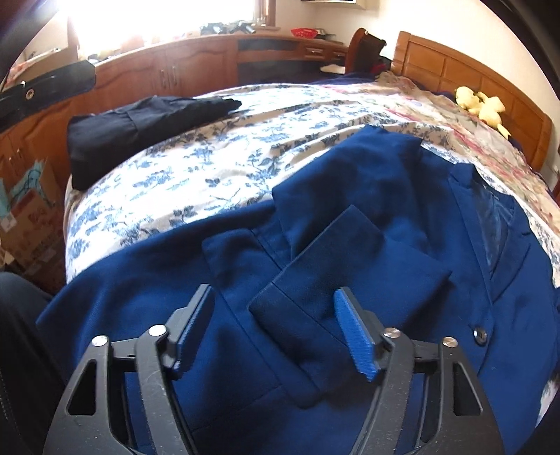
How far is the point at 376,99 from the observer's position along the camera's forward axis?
24.55 inches

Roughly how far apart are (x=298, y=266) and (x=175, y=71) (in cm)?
103.7

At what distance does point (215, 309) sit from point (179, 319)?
47 millimetres

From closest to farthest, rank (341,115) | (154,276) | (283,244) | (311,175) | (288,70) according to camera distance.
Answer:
(154,276) < (283,244) < (311,175) < (341,115) < (288,70)

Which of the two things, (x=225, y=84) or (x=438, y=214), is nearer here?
(x=438, y=214)

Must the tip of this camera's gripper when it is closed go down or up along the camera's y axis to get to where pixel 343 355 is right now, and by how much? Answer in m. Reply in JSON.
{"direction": "down", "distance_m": 0.031}

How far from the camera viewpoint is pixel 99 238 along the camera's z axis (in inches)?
5.98

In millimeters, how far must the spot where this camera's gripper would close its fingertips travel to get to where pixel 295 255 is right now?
35

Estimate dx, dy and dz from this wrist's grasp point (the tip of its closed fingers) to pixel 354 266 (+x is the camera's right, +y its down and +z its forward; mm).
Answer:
(54, -13, 10)

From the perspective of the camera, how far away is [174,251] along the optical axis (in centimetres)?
13.9

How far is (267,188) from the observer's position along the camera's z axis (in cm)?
23.4

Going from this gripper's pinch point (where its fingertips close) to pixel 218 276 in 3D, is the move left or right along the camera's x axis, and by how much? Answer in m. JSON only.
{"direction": "left", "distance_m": 0.038}

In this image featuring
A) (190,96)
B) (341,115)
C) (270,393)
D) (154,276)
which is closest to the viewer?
(270,393)

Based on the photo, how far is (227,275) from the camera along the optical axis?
0.456ft

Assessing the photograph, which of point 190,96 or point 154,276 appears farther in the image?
point 190,96

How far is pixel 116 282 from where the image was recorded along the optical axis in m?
0.12

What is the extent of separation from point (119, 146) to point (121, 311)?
0.28m

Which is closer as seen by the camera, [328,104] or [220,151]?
[220,151]

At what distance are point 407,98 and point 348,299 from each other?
47.09 inches

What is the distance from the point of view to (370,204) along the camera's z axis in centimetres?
19.2

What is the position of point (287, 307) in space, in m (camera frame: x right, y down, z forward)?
(0.008, 0.042, 0.117)

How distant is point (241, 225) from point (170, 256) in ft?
0.19

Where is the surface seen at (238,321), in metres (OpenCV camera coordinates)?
(-0.021, 0.052, 0.118)

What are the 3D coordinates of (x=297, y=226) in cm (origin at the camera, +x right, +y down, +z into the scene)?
(1.8, -0.4, 16.6)

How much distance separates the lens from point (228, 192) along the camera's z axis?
0.22 m

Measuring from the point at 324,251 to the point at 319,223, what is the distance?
3.5 cm

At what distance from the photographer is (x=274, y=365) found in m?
0.10
